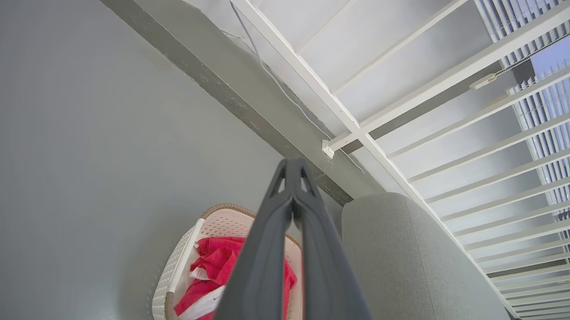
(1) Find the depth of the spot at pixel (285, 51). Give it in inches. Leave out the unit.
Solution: 27.3
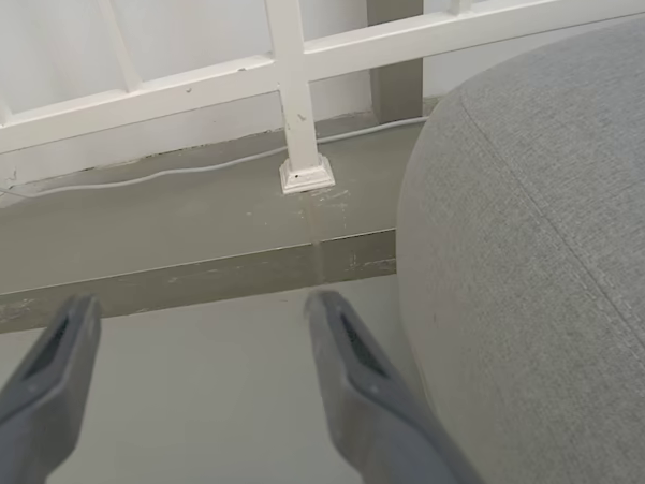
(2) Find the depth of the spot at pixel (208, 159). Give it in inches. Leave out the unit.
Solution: 33.8
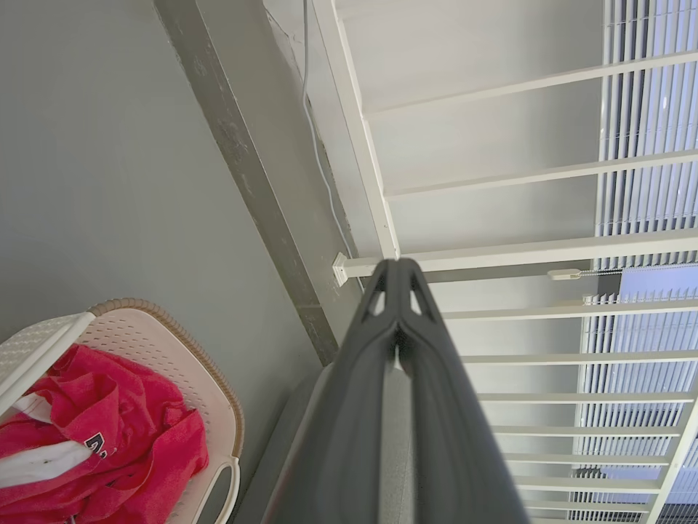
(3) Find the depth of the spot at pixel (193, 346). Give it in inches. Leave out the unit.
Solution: 17.4
